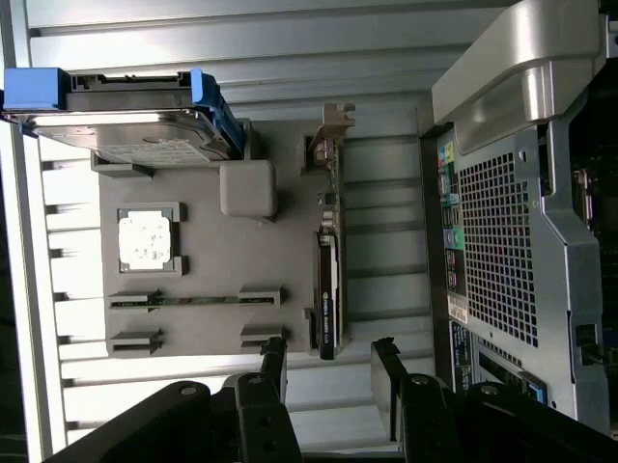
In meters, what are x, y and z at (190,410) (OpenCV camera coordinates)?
(-0.029, 0.043, 0.093)

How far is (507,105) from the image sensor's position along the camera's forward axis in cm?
21.0

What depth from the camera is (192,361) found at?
0.348 meters

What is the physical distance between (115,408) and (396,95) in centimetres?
38.7

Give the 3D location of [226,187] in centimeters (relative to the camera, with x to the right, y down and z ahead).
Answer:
(-4.3, -2.6, 19.9)

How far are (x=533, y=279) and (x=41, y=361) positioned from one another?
40.3 centimetres

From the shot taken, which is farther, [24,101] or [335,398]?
[335,398]

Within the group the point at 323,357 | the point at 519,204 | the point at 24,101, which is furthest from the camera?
the point at 323,357

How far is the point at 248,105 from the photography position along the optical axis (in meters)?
0.345

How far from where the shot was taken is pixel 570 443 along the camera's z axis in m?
0.077

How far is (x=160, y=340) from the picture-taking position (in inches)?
13.35

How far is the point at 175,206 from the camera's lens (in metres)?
0.327

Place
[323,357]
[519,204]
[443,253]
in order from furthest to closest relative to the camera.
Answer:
[443,253] → [323,357] → [519,204]

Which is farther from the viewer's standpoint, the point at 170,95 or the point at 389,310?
the point at 389,310

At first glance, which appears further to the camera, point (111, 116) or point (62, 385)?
point (62, 385)

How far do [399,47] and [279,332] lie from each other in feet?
0.908

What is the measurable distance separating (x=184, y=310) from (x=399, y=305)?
0.194m

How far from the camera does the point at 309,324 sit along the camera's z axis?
0.308 metres

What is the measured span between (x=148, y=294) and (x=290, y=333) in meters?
0.126

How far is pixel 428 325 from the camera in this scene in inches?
13.64

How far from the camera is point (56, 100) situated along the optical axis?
18.3 cm

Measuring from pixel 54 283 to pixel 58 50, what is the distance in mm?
212

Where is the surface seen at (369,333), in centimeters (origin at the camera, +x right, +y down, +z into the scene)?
(5.6, 8.9, 34.7)
